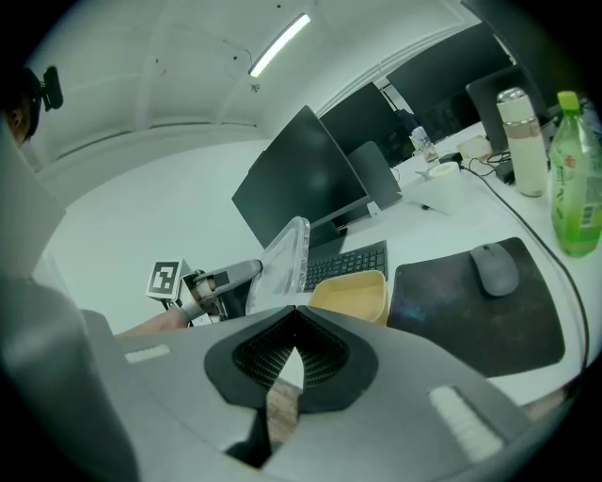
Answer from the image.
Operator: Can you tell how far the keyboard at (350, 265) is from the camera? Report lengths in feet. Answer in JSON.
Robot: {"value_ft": 1.2}
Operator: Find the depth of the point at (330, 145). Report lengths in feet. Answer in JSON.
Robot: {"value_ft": 1.1}
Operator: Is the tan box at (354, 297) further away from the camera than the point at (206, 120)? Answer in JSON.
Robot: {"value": false}
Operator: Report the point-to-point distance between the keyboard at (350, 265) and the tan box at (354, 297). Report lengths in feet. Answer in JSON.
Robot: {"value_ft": 0.3}
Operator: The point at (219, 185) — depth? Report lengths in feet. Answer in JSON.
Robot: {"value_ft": 5.7}
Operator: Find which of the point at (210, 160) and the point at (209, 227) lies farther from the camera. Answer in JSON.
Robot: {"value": "point at (210, 160)"}
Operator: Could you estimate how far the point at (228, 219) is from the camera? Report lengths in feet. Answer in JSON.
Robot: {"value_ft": 5.5}
